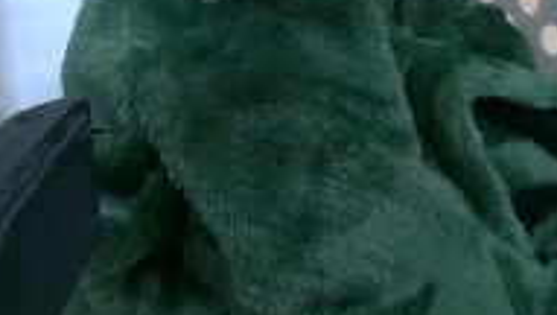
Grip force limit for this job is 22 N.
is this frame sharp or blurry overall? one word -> Blurry
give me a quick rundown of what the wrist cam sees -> A fuzzy dark green fabric lies in folds and fills most of the view. A black piece, likely part of the gripper, sticks in from the left edge. There's a pale area at the top left and a greyish surface with light spots at the top right.
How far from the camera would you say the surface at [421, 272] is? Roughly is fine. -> about 12 centimeters
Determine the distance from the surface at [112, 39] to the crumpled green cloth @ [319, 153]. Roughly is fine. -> about 6 centimeters
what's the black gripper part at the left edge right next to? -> It's right next to the fuzzy green fabric.
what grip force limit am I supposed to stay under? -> The grip force limit is 22 N.
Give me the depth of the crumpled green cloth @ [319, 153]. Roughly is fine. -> about 12 centimeters
